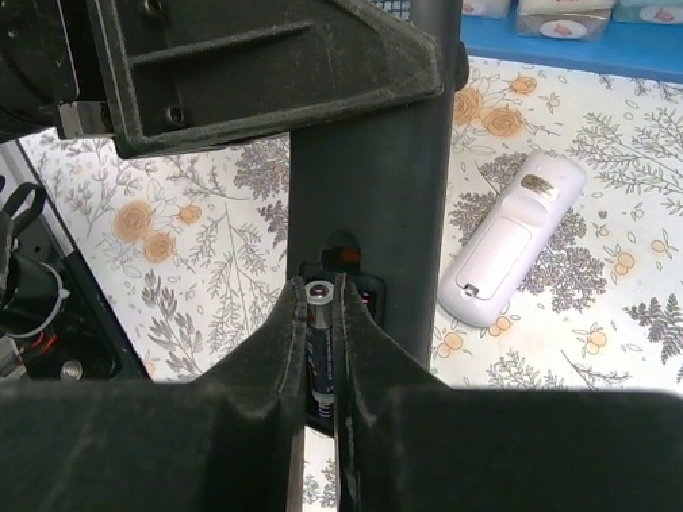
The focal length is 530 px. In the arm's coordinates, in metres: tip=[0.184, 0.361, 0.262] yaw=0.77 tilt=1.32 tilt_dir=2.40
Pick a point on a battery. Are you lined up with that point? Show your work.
Battery: pixel (319, 292)
Going straight down, the gripper lands at: (322, 293)
Gap right in the picture ~ 0.002 m
Gap up in the picture ~ -0.004 m
Picture right, in the arm's axes = (cos(yaw), sin(yaw)) = (cos(0.77), sin(0.77)) = (0.718, 0.696)
Picture up, in the arm's axes = (-sin(yaw), cos(yaw)) = (-0.696, 0.718)
Move = gap right * picture right + gap up * picture up = 0.002 * (0.718, 0.696) + (-0.004) * (-0.696, 0.718) = (0.004, -0.001) m
Goal = tip + move = (0.184, 0.361) + (0.004, -0.001) = (0.188, 0.360) m
Length of the move = sqrt(0.004**2 + (-0.001)**2) = 0.004 m
Lined up (within 0.02 m)? 0.004 < 0.02, so yes
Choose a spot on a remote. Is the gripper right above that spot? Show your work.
Remote: pixel (479, 283)
Going straight down, the gripper lands at: (322, 293)
Gap right in the picture ~ 0.052 m
Gap up in the picture ~ 0.072 m
Picture right, in the arm's axes = (cos(yaw), sin(yaw)) = (cos(0.77), sin(0.77)) = (0.718, 0.696)
Picture up, in the arm's axes = (-sin(yaw), cos(yaw)) = (-0.696, 0.718)
Move = gap right * picture right + gap up * picture up = 0.052 * (0.718, 0.696) + 0.072 * (-0.696, 0.718) = (-0.013, 0.088) m
Goal = tip + move = (0.184, 0.361) + (-0.013, 0.088) = (0.171, 0.449) m
Length of the move = sqrt((-0.013)**2 + 0.088**2) = 0.089 m
Lined up (within 0.02 m)? 0.089 >= 0.02, so no
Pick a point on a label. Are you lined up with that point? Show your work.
Label: pixel (666, 15)
Going straight down, the gripper lands at: (322, 293)
Gap right in the picture ~ 0.214 m
Gap up in the picture ~ 0.271 m
Picture right, in the arm's axes = (cos(yaw), sin(yaw)) = (cos(0.77), sin(0.77)) = (0.718, 0.696)
Picture up, in the arm's axes = (-sin(yaw), cos(yaw)) = (-0.696, 0.718)
Move = gap right * picture right + gap up * picture up = 0.214 * (0.718, 0.696) + 0.271 * (-0.696, 0.718) = (-0.035, 0.344) m
Goal = tip + move = (0.184, 0.361) + (-0.035, 0.344) = (0.149, 0.705) m
Length of the move = sqrt((-0.035)**2 + 0.344**2) = 0.346 m
Lined up (within 0.02 m)? 0.346 >= 0.02, so no
